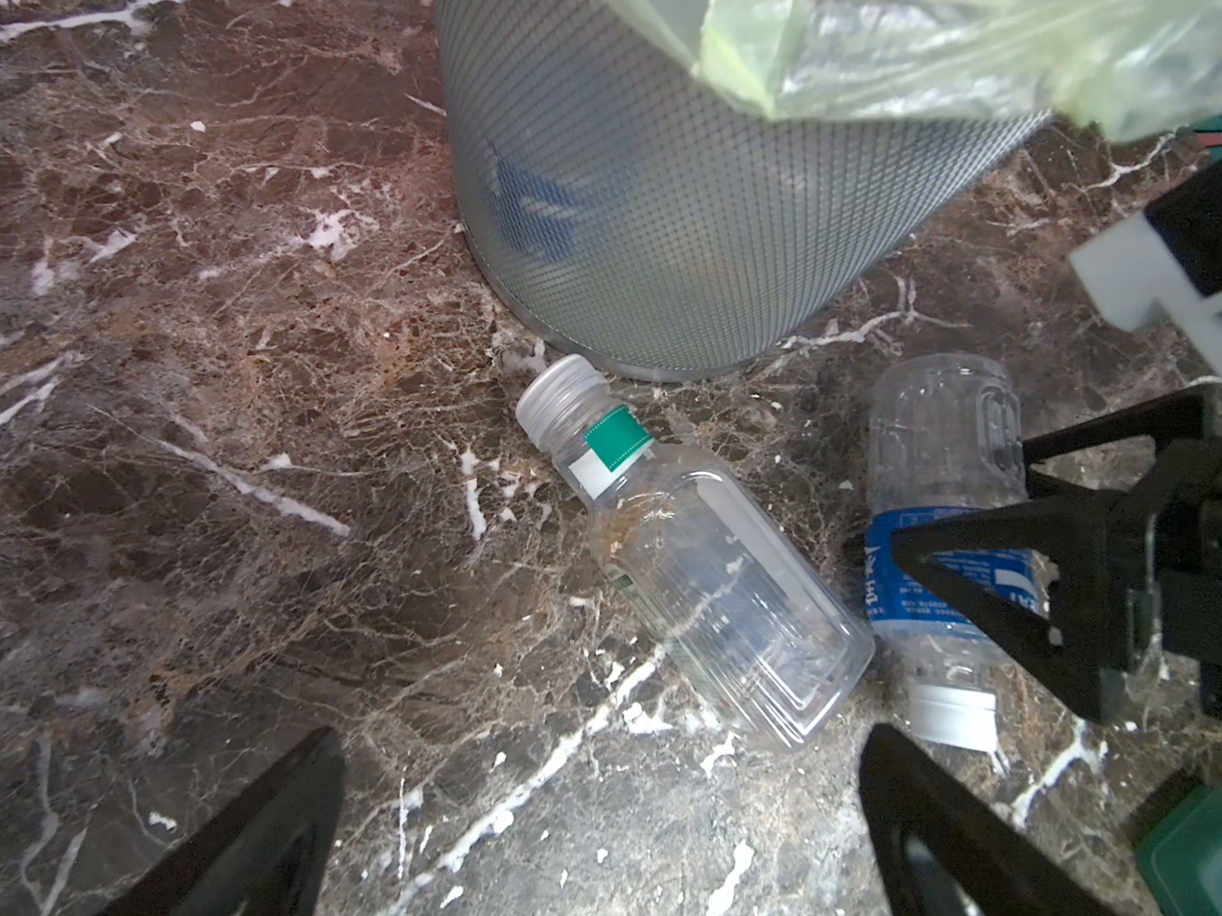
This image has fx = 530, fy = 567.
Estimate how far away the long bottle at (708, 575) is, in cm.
19.0
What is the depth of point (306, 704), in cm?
20.5
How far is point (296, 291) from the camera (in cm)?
25.2
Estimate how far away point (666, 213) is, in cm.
17.2
